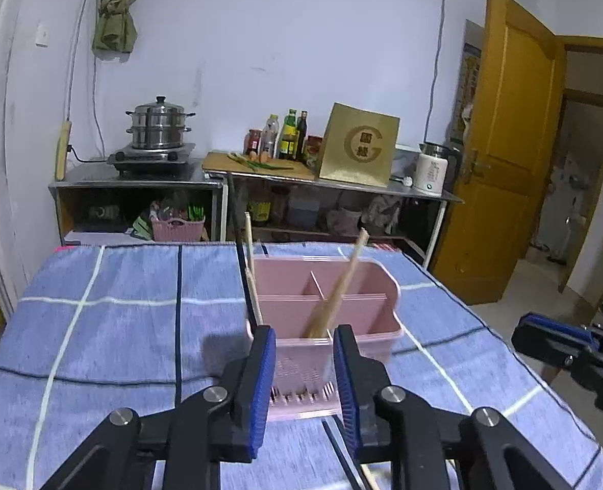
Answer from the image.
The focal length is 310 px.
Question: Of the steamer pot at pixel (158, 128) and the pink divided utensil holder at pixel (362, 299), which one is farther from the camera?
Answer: steamer pot

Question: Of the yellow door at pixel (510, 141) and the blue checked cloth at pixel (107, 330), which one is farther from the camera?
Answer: yellow door

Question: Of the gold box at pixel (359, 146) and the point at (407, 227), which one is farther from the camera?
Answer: point at (407, 227)

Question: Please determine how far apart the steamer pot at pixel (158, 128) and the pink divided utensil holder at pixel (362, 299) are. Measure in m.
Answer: 1.172

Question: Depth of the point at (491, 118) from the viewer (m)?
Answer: 1.312

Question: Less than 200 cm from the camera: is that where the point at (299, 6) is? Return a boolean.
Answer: True

